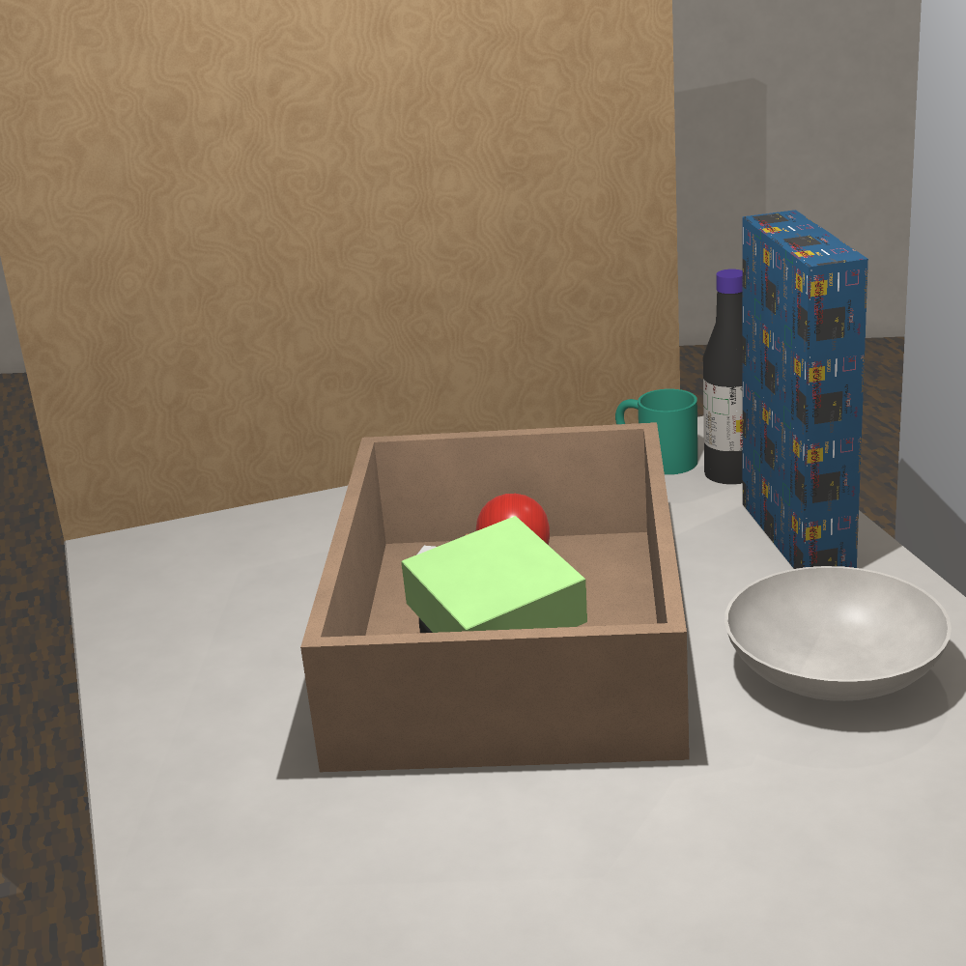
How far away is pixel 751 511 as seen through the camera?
5.111 ft

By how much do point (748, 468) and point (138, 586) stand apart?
64.0cm

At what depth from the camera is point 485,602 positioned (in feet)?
3.98

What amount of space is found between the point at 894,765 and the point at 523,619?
1.030ft

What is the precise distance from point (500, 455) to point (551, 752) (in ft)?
1.31

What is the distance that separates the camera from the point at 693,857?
3.569ft

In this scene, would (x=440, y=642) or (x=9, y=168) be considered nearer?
(x=440, y=642)

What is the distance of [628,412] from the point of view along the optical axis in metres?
2.00

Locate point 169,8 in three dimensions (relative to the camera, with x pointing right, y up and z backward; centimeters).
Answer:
(-34.3, 52.0, -163.0)

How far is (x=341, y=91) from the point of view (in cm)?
172.0

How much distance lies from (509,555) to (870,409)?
9.516 feet

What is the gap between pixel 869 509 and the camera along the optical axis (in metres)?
3.46

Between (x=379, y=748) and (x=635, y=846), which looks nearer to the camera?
(x=635, y=846)

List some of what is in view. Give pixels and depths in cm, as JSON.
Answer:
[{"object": "mug", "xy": [670, 424], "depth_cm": 163.7}, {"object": "box", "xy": [495, 582], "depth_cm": 123.4}]

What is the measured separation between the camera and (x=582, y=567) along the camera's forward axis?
1.48 metres

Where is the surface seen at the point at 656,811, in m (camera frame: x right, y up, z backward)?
(0.133, -0.251, -1.138)

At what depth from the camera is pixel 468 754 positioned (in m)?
1.20

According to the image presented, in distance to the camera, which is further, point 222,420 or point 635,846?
point 222,420
